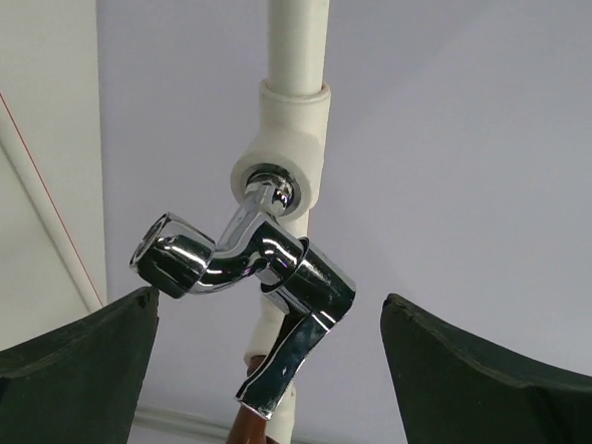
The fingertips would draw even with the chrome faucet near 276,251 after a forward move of 9 mm.
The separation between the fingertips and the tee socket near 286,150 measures 61 mm.
